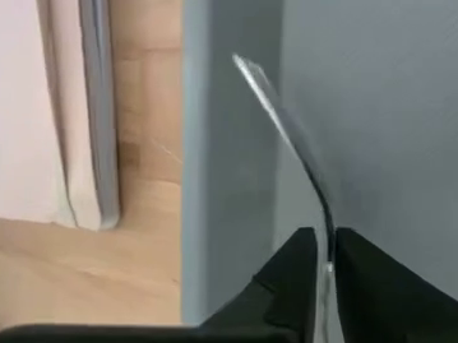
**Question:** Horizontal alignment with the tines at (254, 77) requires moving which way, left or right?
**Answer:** left

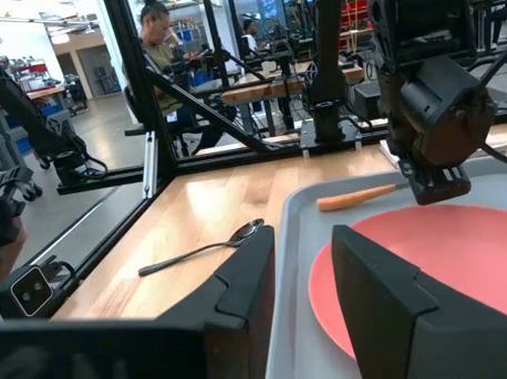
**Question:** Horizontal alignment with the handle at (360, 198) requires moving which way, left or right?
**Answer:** right

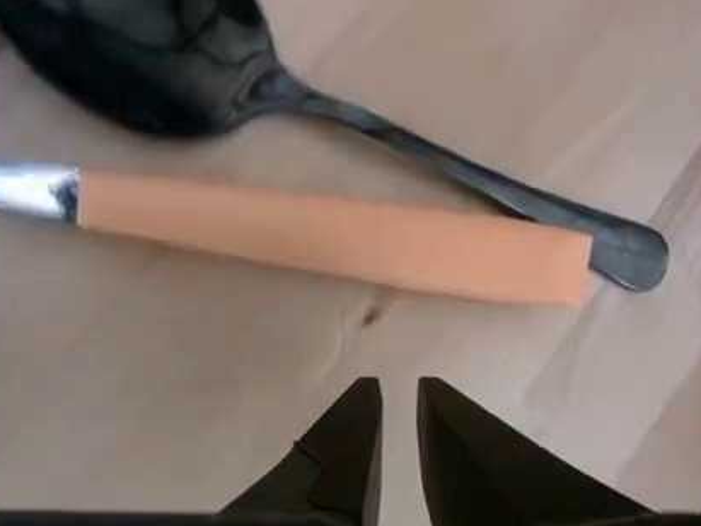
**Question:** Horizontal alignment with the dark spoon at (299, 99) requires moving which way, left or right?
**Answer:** left

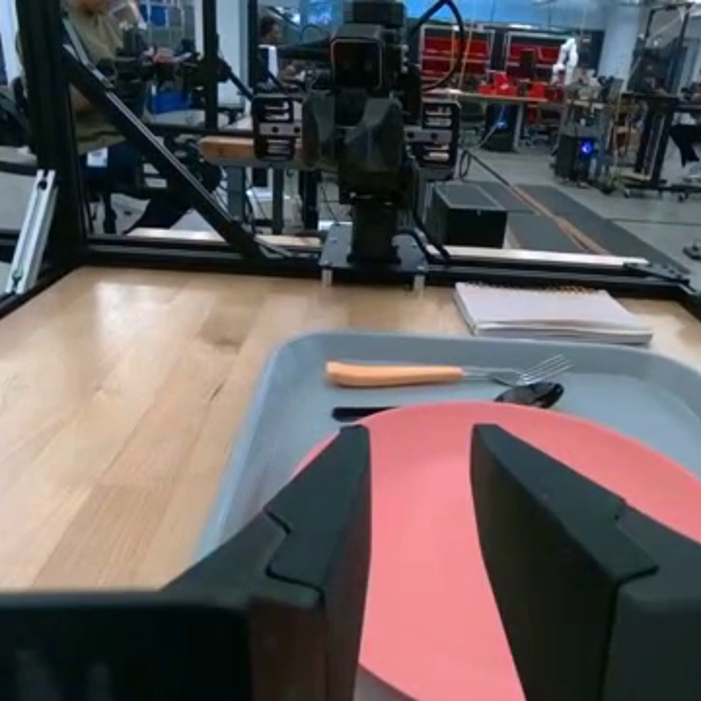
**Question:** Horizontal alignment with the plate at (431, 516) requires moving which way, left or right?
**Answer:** right

